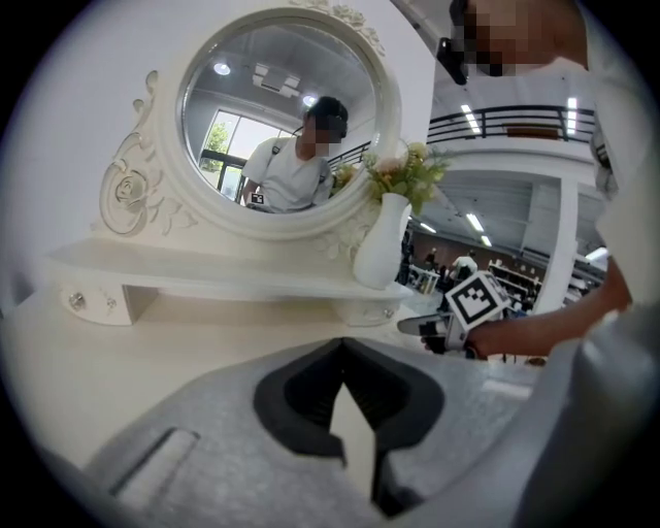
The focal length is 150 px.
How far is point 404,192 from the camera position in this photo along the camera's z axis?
0.316 m

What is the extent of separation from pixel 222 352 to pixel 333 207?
33.8 cm

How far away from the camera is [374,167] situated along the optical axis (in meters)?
0.327

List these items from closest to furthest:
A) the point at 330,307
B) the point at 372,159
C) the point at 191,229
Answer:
the point at 191,229 < the point at 372,159 < the point at 330,307

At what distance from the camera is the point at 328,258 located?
0.369 m

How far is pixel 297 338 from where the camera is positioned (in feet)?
0.919

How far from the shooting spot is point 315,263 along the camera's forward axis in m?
0.360

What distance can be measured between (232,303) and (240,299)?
22 mm

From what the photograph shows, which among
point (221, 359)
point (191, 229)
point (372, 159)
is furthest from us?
point (372, 159)

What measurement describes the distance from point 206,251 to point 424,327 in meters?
0.438

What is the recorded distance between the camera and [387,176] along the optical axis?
1.058ft

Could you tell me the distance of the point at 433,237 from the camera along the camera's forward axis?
483.8 centimetres

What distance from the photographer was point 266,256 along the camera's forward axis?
1.028 ft

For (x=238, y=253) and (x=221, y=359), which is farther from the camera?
(x=238, y=253)

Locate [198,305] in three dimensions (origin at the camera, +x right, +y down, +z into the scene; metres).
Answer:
(-0.276, 0.090, 0.249)

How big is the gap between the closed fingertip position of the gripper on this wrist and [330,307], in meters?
0.320

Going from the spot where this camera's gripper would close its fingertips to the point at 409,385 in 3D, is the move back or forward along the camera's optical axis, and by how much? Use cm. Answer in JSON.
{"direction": "back", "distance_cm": 6.0}

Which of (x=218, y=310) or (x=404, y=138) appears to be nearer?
(x=218, y=310)

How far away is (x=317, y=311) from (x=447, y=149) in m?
3.319

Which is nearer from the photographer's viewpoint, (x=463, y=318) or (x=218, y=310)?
(x=463, y=318)

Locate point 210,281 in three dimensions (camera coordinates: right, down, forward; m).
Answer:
(-0.184, 0.029, 0.194)

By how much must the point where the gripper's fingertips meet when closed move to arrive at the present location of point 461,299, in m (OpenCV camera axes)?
(0.196, 0.009, 0.098)

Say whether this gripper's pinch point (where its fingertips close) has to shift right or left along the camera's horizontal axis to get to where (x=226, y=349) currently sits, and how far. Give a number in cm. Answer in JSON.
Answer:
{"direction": "left", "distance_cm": 17.8}

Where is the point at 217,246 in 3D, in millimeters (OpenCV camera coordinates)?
(-231, -28, 263)

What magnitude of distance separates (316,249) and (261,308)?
0.611 ft

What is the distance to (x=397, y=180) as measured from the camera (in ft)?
1.034

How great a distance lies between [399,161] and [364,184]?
97mm
